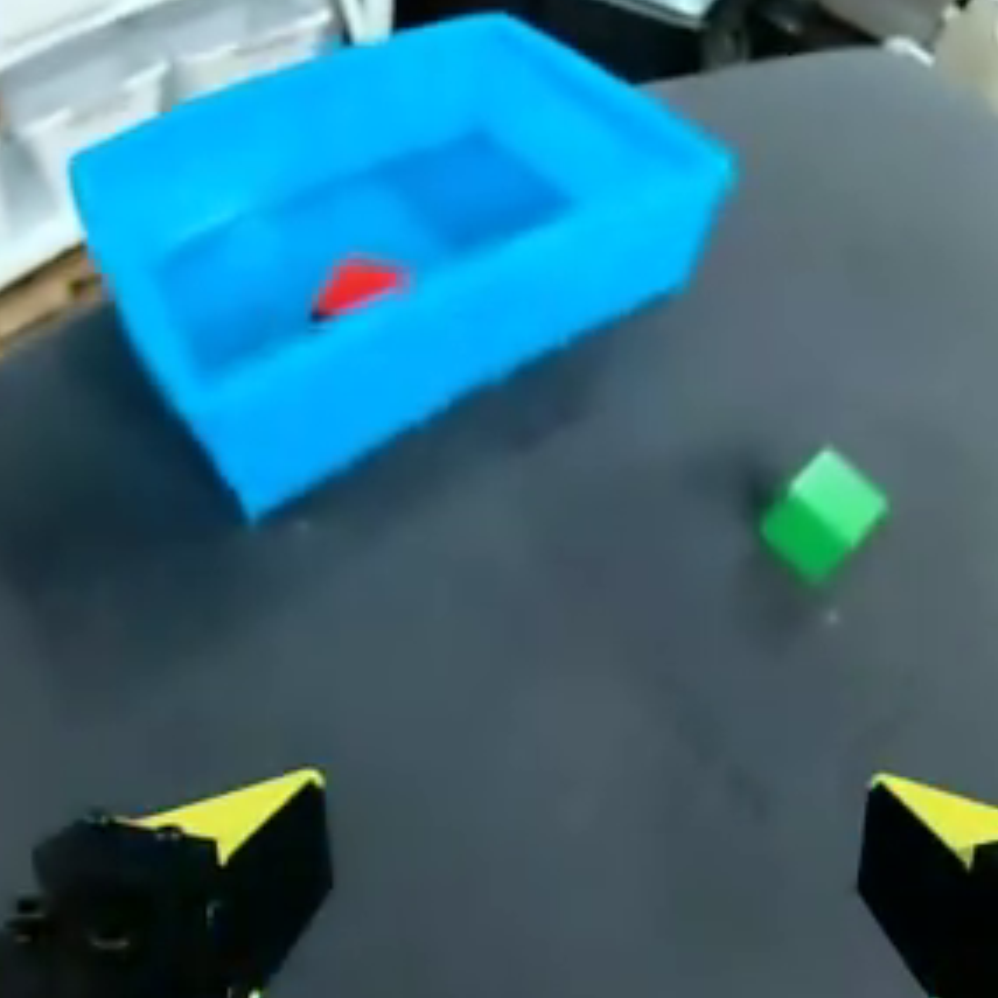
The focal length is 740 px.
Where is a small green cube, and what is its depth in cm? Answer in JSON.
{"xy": [831, 506], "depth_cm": 24.8}
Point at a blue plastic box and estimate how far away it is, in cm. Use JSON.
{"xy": [358, 138], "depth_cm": 31.6}
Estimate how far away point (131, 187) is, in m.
0.244
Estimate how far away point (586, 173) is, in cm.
32.9
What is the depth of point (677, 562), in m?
0.258
